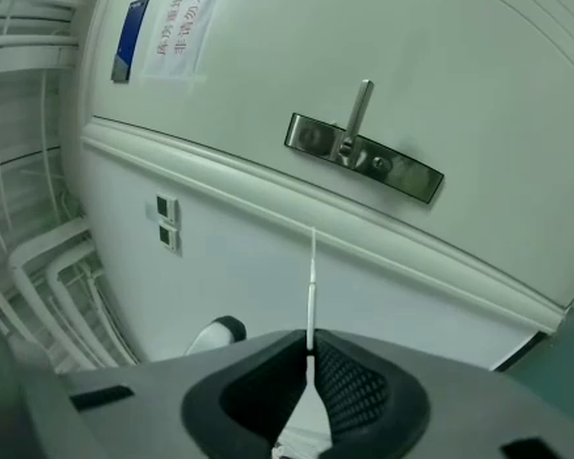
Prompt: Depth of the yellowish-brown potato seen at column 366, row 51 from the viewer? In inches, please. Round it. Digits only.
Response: no yellowish-brown potato in view

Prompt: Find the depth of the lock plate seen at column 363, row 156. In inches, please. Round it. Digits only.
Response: 14

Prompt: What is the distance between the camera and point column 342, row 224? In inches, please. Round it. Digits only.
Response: 16

